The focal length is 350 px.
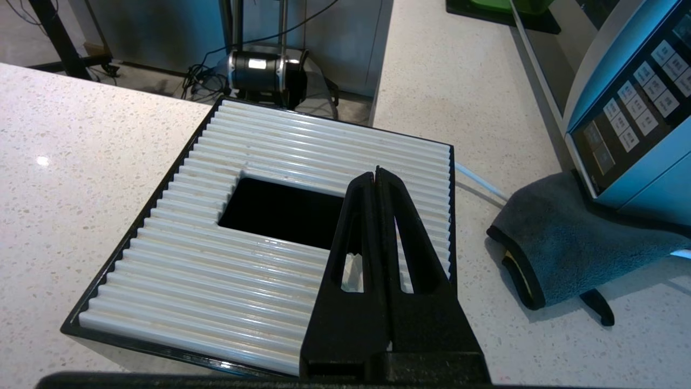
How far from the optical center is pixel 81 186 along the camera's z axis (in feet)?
1.02

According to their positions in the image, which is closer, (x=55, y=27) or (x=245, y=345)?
(x=245, y=345)

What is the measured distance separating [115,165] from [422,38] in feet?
1.57

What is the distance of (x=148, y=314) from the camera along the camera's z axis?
4.63 inches

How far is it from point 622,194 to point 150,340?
1.280 feet

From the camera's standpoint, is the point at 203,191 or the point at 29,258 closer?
the point at 203,191

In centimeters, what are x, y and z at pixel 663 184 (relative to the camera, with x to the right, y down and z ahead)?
(28.1, -1.1, 31.1)

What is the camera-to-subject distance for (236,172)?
161 millimetres

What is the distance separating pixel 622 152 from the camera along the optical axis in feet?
1.03

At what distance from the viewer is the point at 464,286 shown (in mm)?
305

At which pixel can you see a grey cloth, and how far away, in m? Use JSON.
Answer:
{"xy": [566, 237], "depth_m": 0.306}

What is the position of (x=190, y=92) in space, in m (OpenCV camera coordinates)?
(-0.608, -0.400, 1.329)

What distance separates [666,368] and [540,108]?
0.33m

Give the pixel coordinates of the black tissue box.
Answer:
(270,227)

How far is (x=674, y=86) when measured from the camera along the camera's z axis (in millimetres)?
275

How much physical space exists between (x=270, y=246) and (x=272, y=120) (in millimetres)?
76

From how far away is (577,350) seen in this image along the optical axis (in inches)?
11.09

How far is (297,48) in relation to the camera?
150.0 centimetres

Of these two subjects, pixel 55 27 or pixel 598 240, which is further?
pixel 55 27
